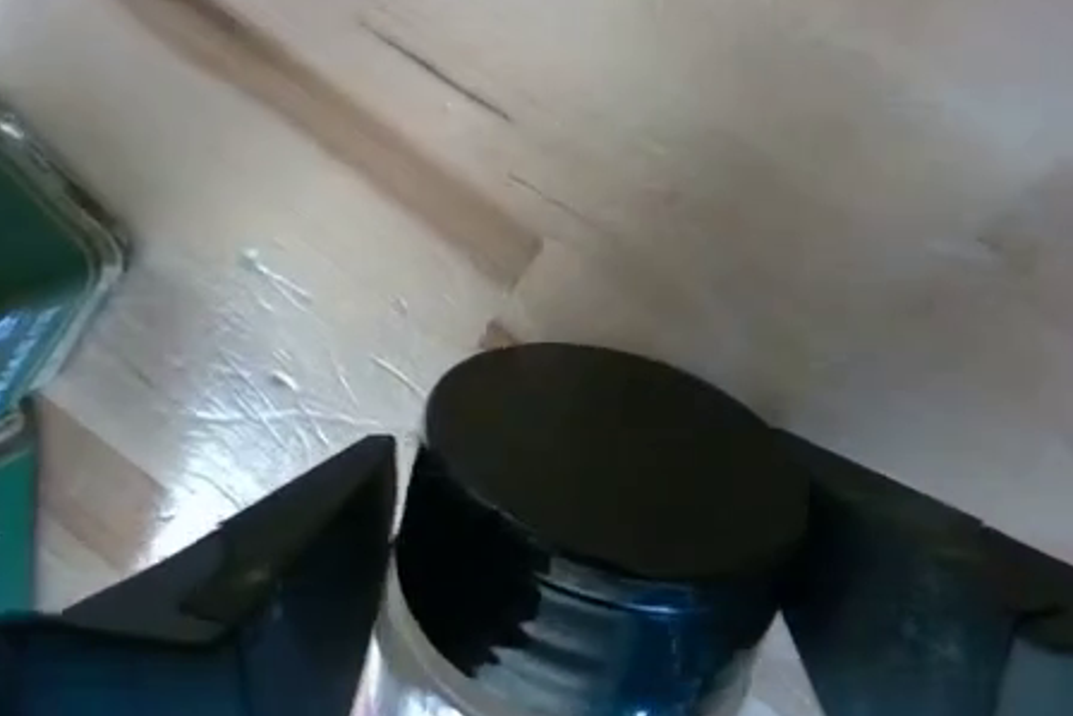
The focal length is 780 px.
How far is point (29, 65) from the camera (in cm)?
12.3
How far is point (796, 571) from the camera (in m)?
0.092
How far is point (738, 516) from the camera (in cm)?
8.2
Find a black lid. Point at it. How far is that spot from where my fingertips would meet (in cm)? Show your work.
Where the fingertips would meet: pixel (580, 465), depth ≈ 11.0 cm
Black lid: pixel (607, 518), depth ≈ 7.8 cm
Forward = object depth - fingertip depth = 7.8 - 11.0 = -3.2 cm
Right of the fingertips ≈ 0.0 cm
Down from the fingertips ≈ 0.0 cm
Distance = √(forward² + right² + down²) = √((-3.2)² + 0.0² + 0.0²) = 3.2 cm
